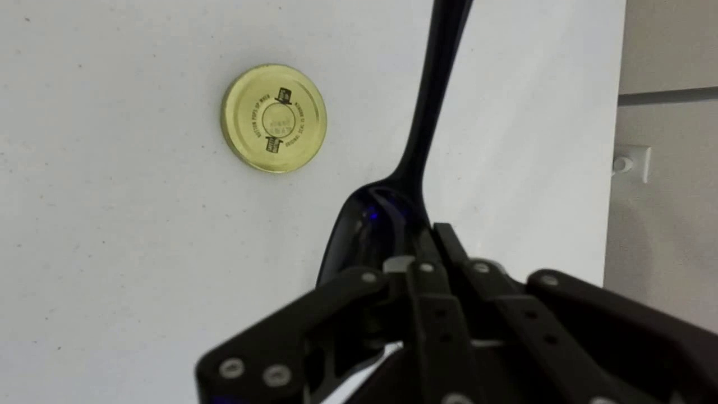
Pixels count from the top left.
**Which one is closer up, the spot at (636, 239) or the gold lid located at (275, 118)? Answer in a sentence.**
The gold lid located at (275, 118) is nearer the lens.

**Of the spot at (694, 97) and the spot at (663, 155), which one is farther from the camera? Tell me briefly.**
Farther: the spot at (663, 155)

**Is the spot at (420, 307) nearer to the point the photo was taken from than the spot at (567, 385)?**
No

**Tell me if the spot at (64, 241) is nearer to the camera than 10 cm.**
No

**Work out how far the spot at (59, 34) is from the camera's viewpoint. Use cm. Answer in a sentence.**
It's 20.6 cm away.

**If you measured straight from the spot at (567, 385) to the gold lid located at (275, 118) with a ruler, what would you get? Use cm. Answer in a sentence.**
It's about 21.7 cm.

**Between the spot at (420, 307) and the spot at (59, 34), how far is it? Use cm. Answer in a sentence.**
They're about 22.5 cm apart.

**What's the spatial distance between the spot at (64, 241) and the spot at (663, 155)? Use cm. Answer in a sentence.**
I get 91.1 cm.

